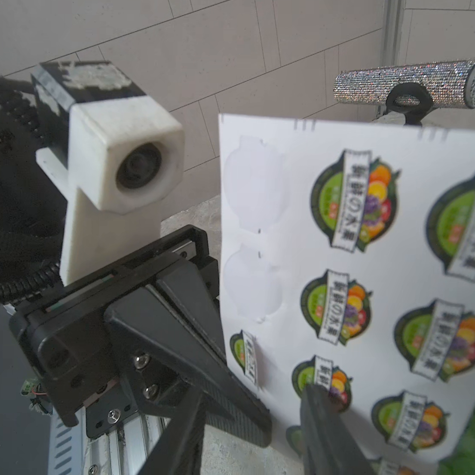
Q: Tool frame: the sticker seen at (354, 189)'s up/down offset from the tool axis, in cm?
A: up: 6.8 centimeters
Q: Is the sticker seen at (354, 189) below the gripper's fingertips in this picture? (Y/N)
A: N
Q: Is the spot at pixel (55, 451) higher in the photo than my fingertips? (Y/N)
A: N
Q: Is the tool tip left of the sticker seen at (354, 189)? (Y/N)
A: Y
